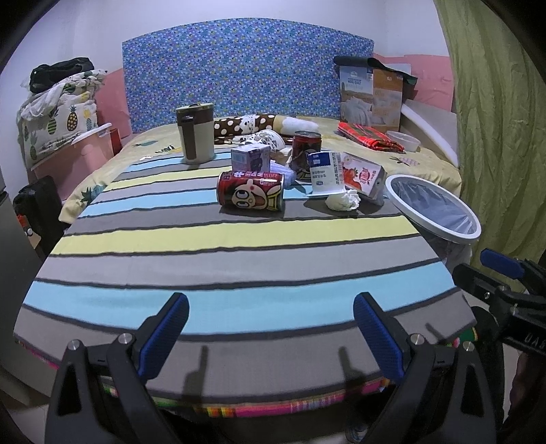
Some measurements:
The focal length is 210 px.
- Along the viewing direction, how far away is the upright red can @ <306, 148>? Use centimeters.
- 32.7 cm
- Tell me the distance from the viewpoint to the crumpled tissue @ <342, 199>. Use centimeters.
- 27.1 cm
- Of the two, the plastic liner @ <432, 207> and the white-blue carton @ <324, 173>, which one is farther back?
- The plastic liner
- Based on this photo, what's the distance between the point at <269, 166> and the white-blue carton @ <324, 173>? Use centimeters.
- 9.9 cm
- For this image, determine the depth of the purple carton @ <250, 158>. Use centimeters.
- 28.3 cm
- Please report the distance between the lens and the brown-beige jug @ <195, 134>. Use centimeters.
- 39.0 cm
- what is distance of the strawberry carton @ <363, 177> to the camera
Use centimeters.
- 27.5 cm
